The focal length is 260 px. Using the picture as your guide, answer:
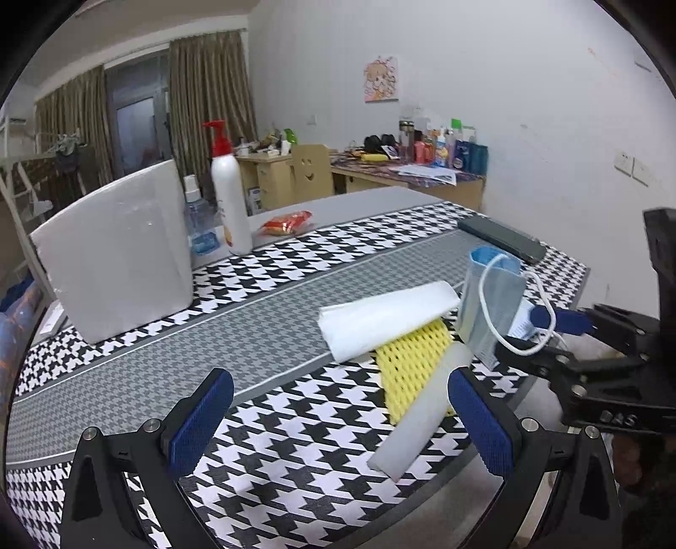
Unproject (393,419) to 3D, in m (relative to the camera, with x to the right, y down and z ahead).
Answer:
(0.034, 0.081, 0.151)

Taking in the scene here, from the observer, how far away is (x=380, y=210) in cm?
49.6

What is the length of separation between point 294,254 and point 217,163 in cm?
16.8

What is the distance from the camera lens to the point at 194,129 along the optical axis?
8.386ft

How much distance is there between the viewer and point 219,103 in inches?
100.94

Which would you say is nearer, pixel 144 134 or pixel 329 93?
pixel 329 93

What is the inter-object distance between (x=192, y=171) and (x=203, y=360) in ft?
11.958

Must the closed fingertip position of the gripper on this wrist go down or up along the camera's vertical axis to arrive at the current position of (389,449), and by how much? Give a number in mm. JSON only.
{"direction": "down", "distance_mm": 53}

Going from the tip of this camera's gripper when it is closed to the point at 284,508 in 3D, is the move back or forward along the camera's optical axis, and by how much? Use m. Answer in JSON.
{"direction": "back", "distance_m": 0.021}

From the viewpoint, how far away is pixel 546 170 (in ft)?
2.387

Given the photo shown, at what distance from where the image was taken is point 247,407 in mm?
167

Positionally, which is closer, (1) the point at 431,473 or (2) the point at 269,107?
(1) the point at 431,473

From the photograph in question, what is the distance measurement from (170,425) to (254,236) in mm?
386

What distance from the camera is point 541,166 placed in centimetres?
74.2

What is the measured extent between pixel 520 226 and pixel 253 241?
1123 millimetres

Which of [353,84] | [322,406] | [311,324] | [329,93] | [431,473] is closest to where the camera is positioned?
[431,473]

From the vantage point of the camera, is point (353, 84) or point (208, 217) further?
point (353, 84)

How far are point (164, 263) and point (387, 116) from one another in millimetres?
1577

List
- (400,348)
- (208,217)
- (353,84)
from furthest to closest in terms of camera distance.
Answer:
(353,84)
(208,217)
(400,348)

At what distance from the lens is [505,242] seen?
0.347 meters

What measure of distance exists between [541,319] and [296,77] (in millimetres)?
2726

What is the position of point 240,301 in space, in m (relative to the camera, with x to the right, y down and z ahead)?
(-0.108, 0.008, 0.269)

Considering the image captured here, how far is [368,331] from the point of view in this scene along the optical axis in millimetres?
194

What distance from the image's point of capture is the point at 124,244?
18.6 centimetres

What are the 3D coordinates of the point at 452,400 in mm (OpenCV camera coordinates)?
(50, 48, 102)

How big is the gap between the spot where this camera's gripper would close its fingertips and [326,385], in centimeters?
6.3

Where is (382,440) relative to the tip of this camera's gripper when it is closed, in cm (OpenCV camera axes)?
(2.7, 5.8, 1.5)
